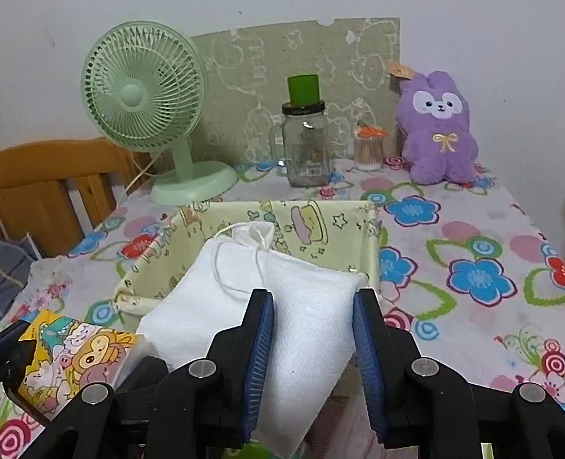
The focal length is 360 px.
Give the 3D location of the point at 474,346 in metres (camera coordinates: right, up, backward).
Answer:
(0.168, -0.107, -0.272)

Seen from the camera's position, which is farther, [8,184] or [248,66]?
[8,184]

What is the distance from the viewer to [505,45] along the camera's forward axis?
535 mm

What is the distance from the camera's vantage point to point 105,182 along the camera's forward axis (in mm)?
803

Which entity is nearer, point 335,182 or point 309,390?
point 309,390

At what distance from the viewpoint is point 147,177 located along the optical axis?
0.77 metres

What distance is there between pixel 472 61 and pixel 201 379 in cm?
72.1

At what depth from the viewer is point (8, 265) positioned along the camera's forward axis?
786 millimetres

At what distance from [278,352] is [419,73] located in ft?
2.12

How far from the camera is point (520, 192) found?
2.244ft

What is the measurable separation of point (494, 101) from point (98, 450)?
776mm

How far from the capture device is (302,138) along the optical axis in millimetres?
559

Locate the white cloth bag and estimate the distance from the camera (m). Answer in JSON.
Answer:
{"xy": [280, 312], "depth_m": 0.125}

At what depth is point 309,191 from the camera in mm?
593

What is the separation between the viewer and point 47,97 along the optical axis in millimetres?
720

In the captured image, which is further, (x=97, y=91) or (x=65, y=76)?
(x=65, y=76)

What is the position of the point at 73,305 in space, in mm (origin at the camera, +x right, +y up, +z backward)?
(-269, -100, -393)

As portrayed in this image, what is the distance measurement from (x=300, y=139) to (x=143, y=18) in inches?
17.34
